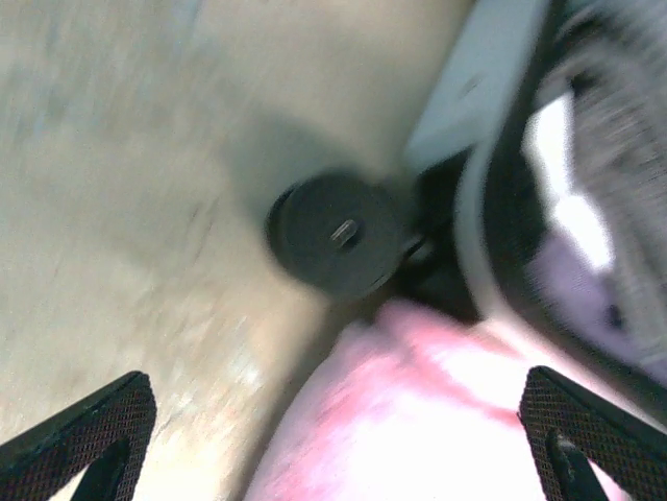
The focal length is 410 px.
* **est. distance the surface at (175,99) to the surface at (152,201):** 0.051 meters
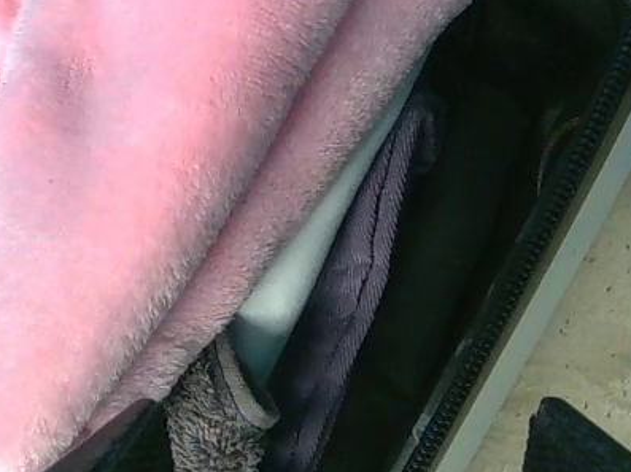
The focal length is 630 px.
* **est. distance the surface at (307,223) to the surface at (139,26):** 0.061 meters
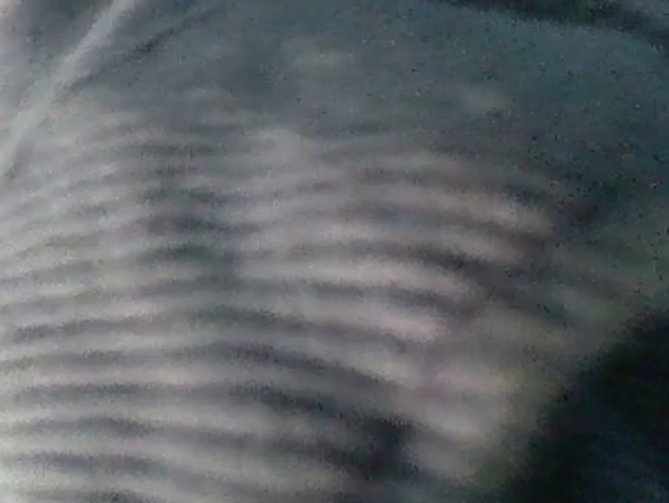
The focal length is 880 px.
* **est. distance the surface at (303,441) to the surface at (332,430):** 0.002 meters
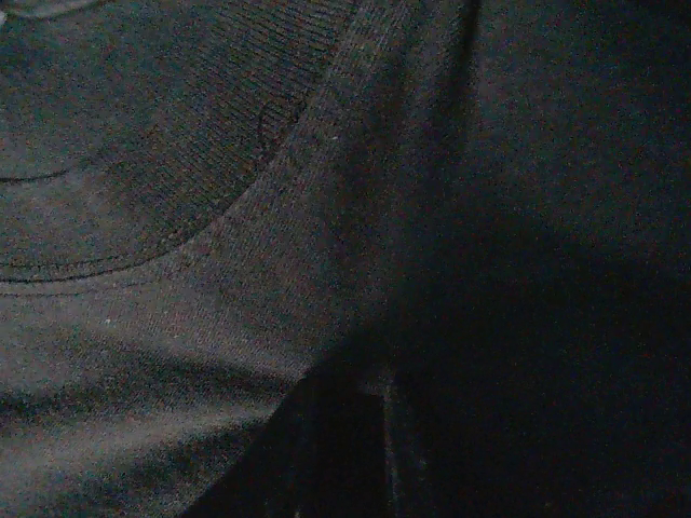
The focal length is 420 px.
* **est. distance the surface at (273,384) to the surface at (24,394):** 0.078 meters
